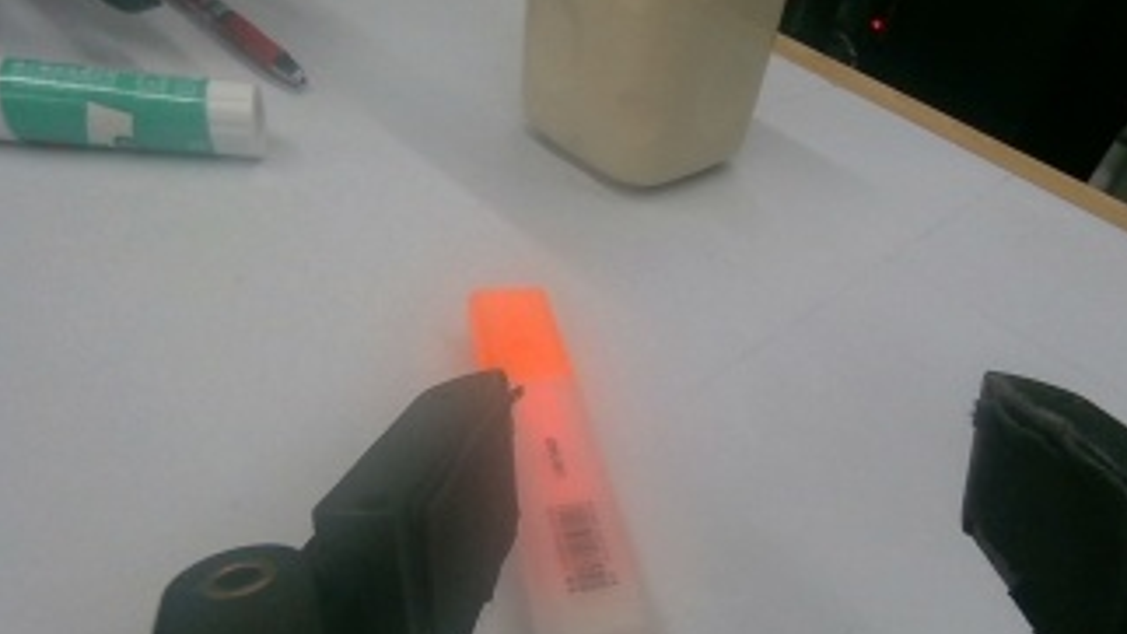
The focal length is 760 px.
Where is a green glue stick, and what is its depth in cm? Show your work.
Location: (26, 99)
Opposite edges: (100, 144), (105, 70)
Span in pixels = sqrt((105 - 100)^2 + (144 - 70)^2) = 74 px
True span: about 2.3 cm
Distance = focal length * true span / span in pixels = 760 * 2.3 / 74 = 23.6 cm
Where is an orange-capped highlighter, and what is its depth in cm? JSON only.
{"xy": [586, 604], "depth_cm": 15.5}
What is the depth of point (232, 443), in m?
0.183
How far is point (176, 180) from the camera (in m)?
0.253
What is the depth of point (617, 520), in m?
0.174
